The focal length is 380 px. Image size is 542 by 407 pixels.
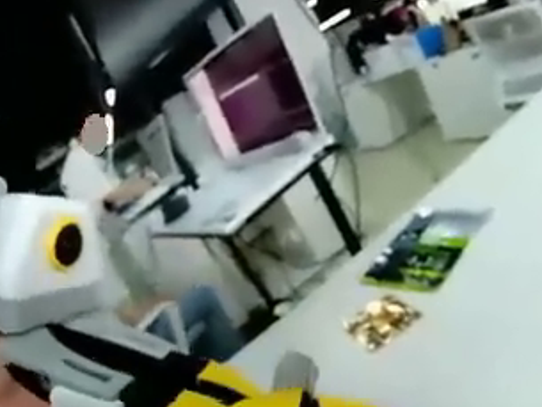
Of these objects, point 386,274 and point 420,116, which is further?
point 420,116

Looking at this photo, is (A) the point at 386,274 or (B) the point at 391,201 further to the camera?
(B) the point at 391,201

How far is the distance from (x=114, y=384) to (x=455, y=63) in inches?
113.40

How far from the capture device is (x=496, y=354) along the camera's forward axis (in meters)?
0.24

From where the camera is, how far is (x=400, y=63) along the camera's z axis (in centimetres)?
290.1

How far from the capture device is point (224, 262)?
1.69 meters

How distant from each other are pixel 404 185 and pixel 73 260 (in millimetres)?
2712

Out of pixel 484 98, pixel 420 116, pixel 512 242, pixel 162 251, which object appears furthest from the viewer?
pixel 420 116

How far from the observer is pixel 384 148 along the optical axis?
3.69m

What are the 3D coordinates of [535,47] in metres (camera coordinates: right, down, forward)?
(1.300, -0.819, 1.434)

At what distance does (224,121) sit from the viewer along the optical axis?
2.645ft

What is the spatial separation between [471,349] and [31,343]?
304 mm

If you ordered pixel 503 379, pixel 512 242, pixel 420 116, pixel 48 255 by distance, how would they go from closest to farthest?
1. pixel 48 255
2. pixel 503 379
3. pixel 512 242
4. pixel 420 116

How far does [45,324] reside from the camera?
0.523ft

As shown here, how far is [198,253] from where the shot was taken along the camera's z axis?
5.261 ft

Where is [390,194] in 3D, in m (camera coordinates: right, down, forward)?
(0.868, -0.068, 2.658)

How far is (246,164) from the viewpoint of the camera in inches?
30.56

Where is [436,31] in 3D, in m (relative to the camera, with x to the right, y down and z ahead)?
(1.243, -1.365, 2.508)

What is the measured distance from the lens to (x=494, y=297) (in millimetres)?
293

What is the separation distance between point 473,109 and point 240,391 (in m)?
2.89

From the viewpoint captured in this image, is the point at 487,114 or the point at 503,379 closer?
the point at 503,379

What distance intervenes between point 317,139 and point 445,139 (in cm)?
287.9

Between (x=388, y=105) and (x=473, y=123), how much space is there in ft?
3.42
